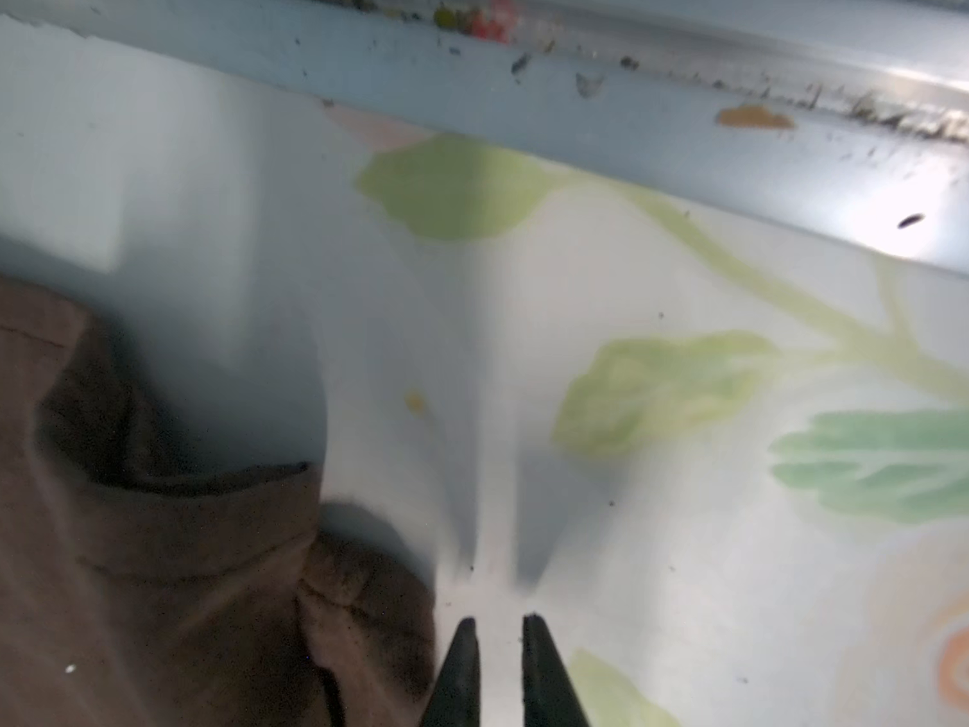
On which side, left or right, of the fingers is the cloth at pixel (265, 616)?
Left.
What's the forward offset of the cloth from the fingertips along the tool axis? A rough figure will do.
0.01 m.
